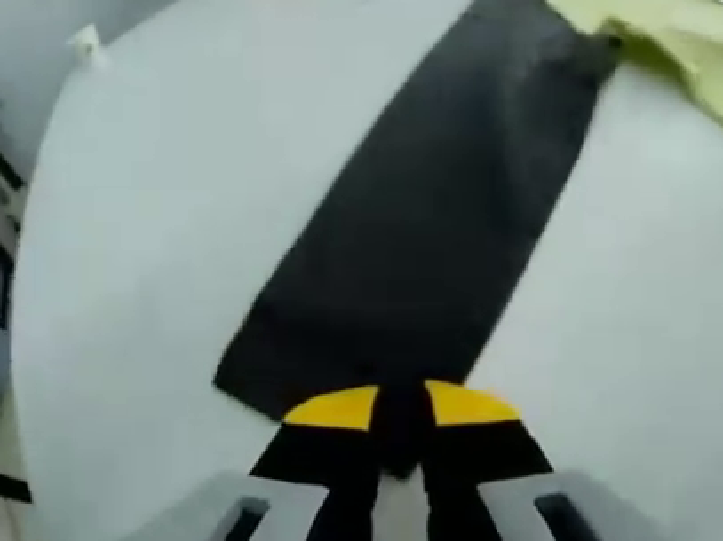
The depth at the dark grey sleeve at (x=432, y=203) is 17.1cm.
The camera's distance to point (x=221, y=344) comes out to 16.0cm.
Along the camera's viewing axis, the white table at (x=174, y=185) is 23.1cm out.
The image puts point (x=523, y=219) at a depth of 15.5cm.
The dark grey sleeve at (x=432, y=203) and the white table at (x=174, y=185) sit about 17.3cm from each other.
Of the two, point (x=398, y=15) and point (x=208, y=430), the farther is point (x=398, y=15).
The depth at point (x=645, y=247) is 13.3cm.
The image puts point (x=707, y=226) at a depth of 12.6cm.
